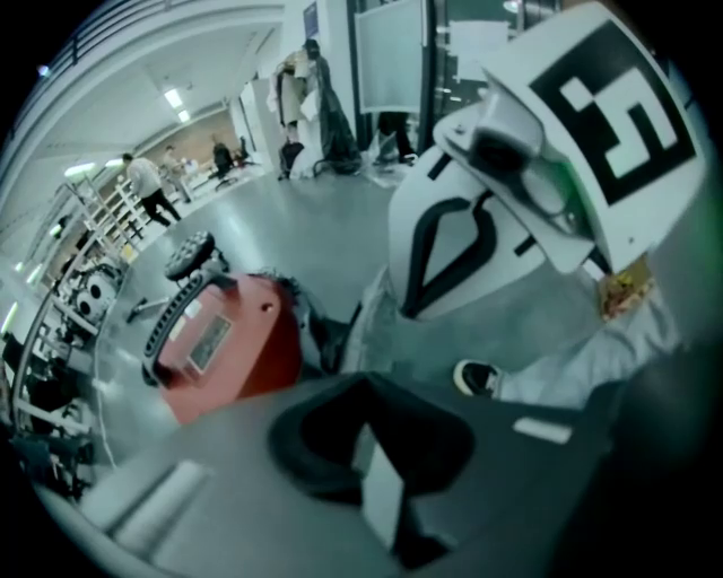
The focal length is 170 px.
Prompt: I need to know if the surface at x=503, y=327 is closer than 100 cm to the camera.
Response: yes

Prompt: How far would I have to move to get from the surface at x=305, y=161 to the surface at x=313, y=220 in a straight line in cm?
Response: around 124.3 cm

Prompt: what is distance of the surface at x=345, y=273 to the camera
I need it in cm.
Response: around 77.9 cm

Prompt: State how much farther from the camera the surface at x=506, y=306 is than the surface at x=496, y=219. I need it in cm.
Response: around 50.8 cm

